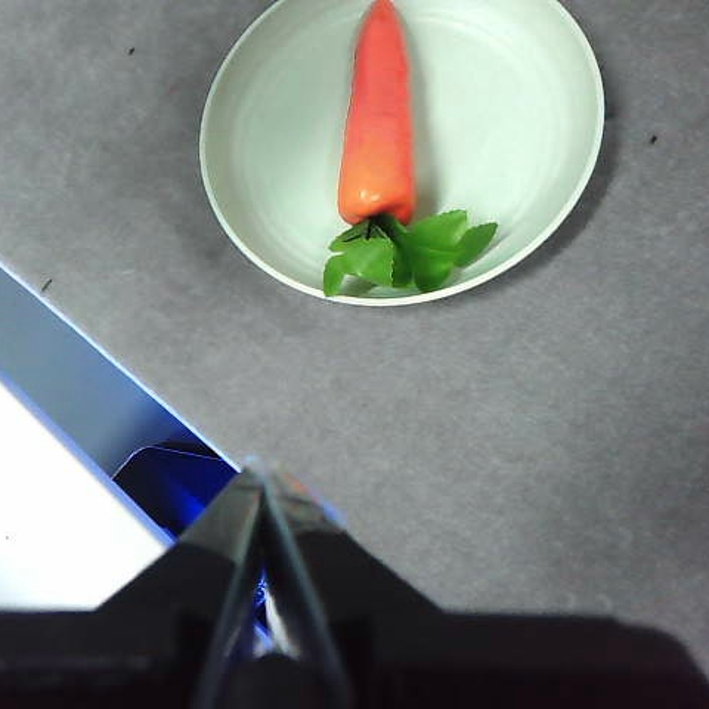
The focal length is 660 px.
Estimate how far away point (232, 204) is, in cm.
36.3
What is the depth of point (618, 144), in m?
0.330
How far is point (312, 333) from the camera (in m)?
0.344
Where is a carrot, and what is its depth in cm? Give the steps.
Pixel: (375, 180)
Edges: (349, 112), (409, 112)
Span in pixels = 409 − 349 = 60 px
Real span ≈ 3.0 cm
Depth = focal length × real span ÷ span in pixels = 660 × 3.0 ÷ 60 = 33.0 cm
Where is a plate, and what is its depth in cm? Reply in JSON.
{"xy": [507, 74], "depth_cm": 34.7}
